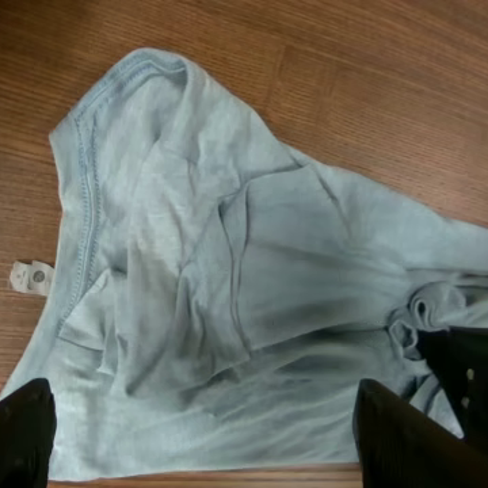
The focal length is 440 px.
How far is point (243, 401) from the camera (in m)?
0.292
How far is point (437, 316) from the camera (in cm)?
31.7
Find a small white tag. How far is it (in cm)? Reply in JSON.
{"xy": [31, 277], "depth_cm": 23.6}
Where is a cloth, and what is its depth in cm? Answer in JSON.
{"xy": [259, 275], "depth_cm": 27.8}
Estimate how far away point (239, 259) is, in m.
0.271
